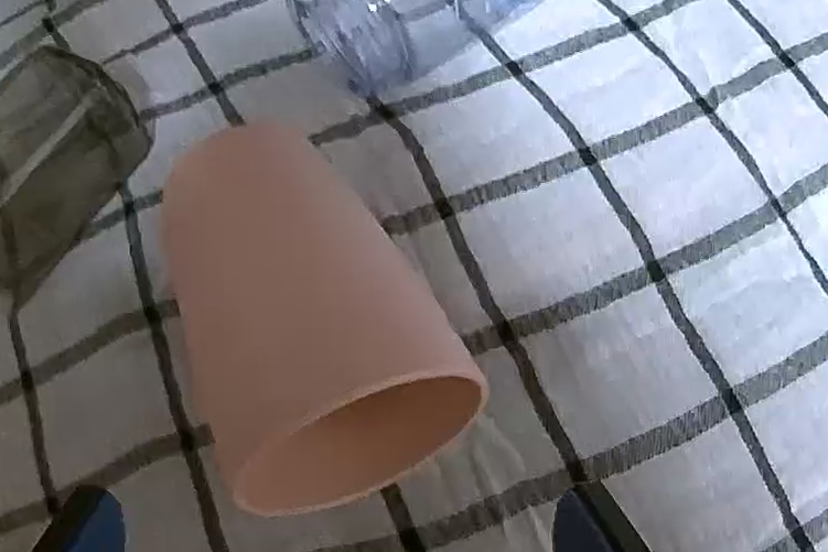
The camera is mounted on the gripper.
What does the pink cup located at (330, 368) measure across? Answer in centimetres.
6.7 cm
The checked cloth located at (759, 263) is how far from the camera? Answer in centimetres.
21.3 cm
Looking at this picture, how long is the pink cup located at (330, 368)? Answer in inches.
4.9 in
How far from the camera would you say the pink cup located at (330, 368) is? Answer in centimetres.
15.8 cm
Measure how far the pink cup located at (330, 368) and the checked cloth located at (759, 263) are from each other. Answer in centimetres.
16.8 cm
